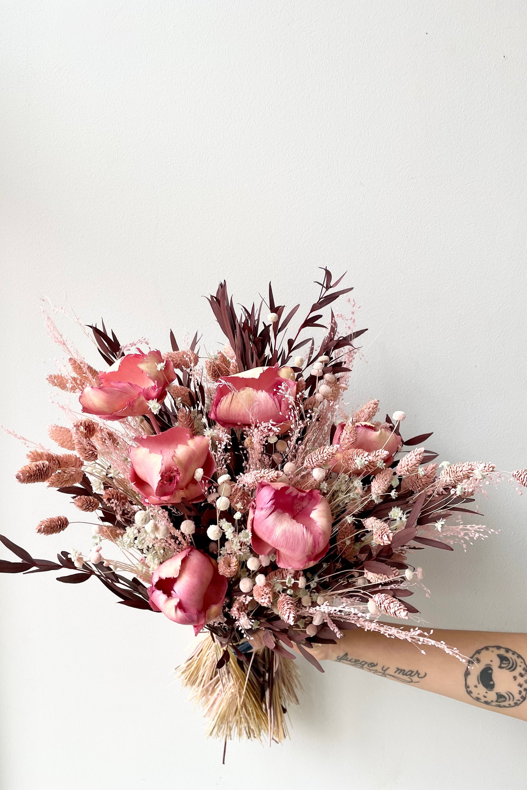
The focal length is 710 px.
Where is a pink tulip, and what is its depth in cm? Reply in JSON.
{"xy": [129, 386], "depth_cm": 58.7}
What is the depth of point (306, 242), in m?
0.84
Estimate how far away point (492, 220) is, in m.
0.82
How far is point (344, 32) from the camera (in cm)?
83.0
